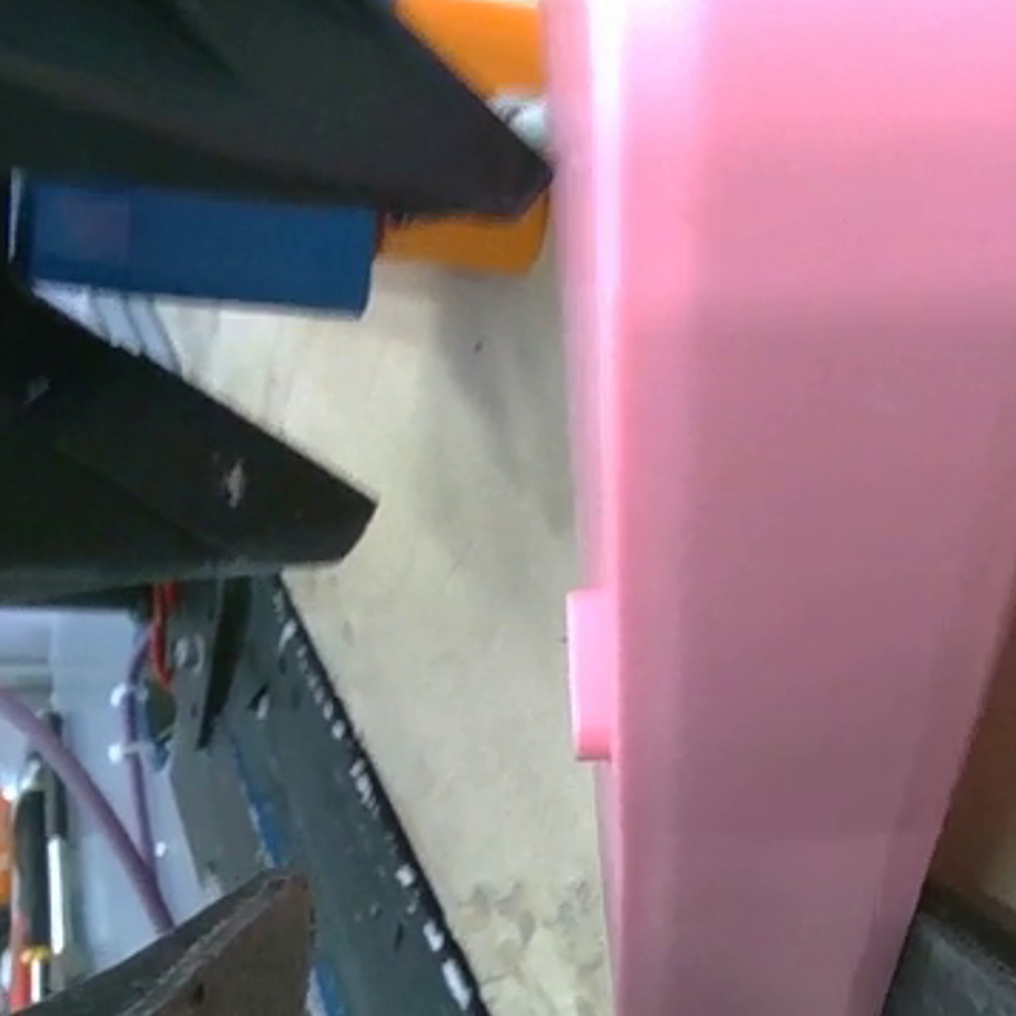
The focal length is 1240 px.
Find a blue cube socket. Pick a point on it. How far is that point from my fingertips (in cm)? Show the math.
Where the fingertips would meet: at (587, 887), depth ≈ 14.8 cm
Blue cube socket: at (149, 240), depth ≈ 20.3 cm
Forward = object depth - fingertip depth = 20.3 - 14.8 = 5.5 cm
Right of the fingertips ≈ -7.3 cm
Down from the fingertips ≈ -9.7 cm
Distance = √(forward² + right² + down²) = √(5.5² + (-7.3)² + (-9.7)²) = 13.3 cm
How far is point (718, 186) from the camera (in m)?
0.059
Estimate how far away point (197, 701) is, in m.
0.435
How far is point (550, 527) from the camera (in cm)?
23.6
